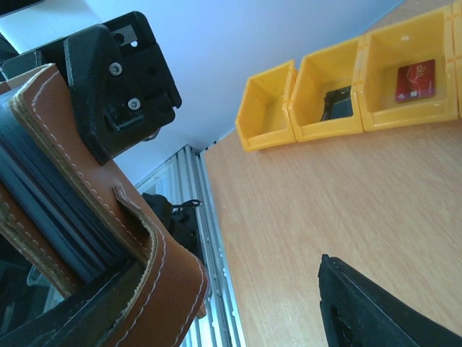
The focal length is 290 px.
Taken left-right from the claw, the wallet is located 5.0 centimetres left.
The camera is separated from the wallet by 9.1 centimetres.
